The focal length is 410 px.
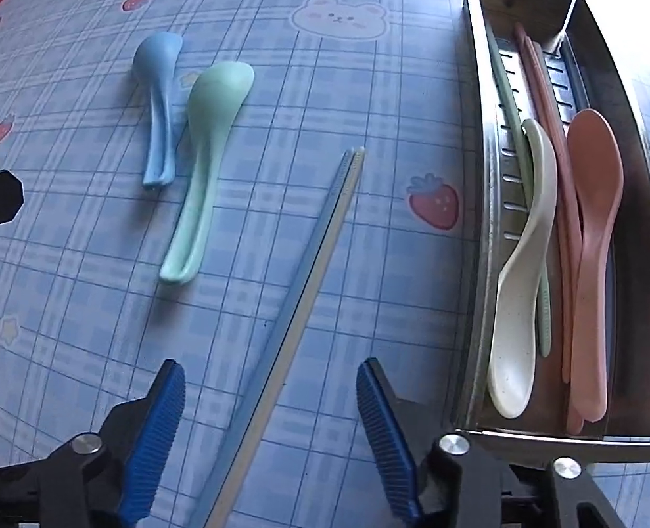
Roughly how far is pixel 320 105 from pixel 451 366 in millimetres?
148

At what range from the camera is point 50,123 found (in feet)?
0.748

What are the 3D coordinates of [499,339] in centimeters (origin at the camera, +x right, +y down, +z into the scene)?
(6.7, 2.8, 14.1)

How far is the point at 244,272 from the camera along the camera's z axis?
180 mm

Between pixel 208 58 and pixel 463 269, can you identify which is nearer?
pixel 463 269

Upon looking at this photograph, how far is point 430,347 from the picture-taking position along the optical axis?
0.163 meters

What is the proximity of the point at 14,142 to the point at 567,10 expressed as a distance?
42.0 cm

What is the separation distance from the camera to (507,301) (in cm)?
15.0

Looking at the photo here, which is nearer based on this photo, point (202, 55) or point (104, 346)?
point (104, 346)

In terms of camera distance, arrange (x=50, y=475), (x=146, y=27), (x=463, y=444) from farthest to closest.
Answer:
(x=146, y=27), (x=463, y=444), (x=50, y=475)

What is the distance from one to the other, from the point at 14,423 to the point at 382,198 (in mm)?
228

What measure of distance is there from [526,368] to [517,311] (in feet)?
0.078

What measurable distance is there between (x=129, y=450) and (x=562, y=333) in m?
0.171

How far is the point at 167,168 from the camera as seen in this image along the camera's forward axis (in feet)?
0.618

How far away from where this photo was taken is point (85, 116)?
0.225m

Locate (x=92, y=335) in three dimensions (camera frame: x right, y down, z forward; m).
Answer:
(-0.113, 0.036, 0.173)

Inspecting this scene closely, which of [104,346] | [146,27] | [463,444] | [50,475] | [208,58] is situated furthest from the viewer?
[146,27]

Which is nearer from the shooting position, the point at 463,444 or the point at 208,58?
the point at 463,444

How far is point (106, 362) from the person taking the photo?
6.62 inches

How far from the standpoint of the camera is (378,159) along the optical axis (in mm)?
195

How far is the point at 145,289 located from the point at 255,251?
57 millimetres

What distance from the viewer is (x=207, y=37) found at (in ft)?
0.786

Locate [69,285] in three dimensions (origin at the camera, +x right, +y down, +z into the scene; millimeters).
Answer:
(-134, 12, 183)
